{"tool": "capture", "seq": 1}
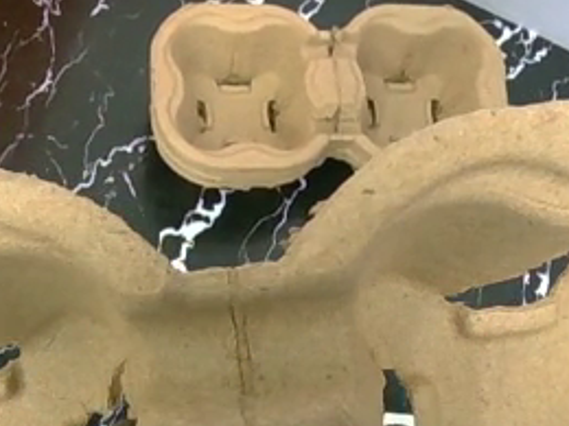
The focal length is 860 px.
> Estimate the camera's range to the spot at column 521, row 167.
0.117 m.
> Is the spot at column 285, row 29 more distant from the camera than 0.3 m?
Yes.
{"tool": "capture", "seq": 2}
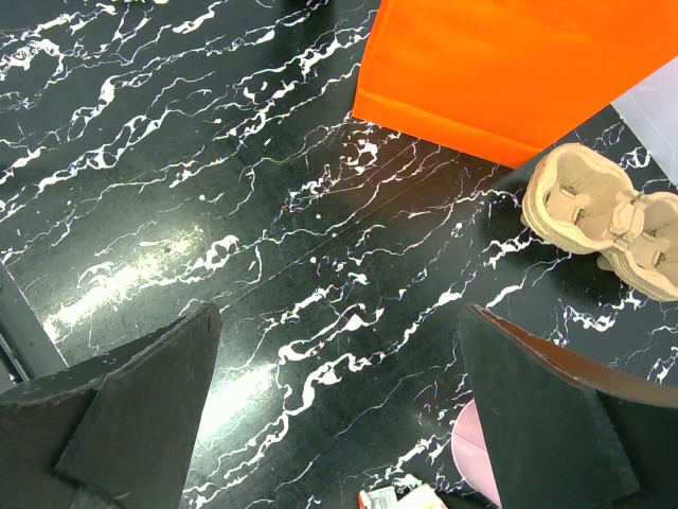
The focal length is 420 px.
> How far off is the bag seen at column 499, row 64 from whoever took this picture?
The camera is 0.338 m from the bag seen at column 499, row 64.
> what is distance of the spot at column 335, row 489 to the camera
Roughly 0.412 m.
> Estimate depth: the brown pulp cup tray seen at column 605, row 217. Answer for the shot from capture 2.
It's roughly 0.447 m from the lens.
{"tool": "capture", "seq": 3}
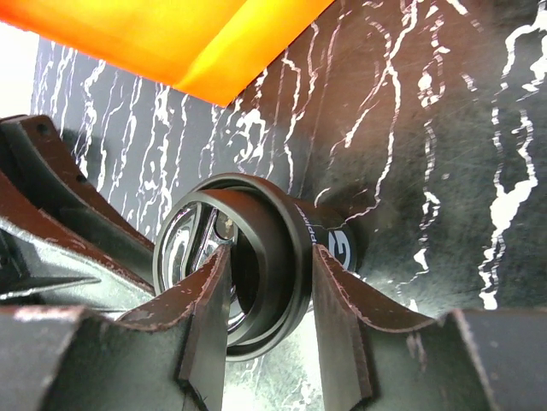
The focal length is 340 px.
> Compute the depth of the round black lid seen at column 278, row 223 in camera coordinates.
0.141 m or so.
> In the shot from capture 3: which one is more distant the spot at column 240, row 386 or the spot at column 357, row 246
The spot at column 240, row 386 is more distant.
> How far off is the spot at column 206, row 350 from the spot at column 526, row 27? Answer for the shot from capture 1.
Roughly 0.587 m in a straight line.
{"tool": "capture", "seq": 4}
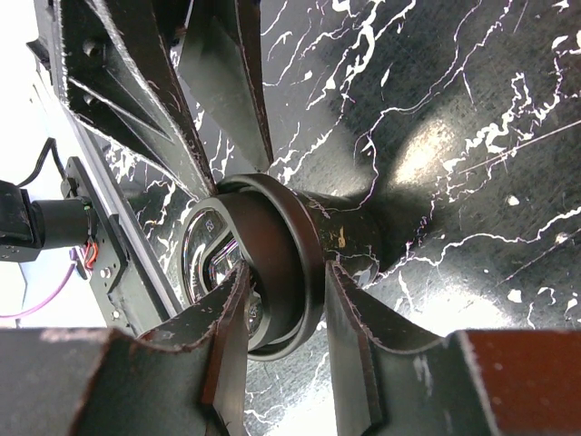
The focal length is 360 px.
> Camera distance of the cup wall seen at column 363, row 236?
That's 0.200 m.
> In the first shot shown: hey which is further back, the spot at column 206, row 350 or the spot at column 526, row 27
The spot at column 526, row 27, by depth.
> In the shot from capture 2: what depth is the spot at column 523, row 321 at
Estimated at 0.472 m.
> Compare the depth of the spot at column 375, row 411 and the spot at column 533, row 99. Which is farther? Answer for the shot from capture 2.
Farther: the spot at column 375, row 411
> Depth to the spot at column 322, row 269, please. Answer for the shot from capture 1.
Estimated at 0.114 m.
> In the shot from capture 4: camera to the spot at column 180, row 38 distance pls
Approximately 0.182 m.
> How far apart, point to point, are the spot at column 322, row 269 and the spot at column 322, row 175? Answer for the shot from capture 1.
Just about 0.461 m.
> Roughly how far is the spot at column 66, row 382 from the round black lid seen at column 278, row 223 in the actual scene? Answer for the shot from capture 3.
They're about 0.110 m apart.
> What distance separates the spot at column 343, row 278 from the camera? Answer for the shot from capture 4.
The camera is 0.118 m from the spot at column 343, row 278.
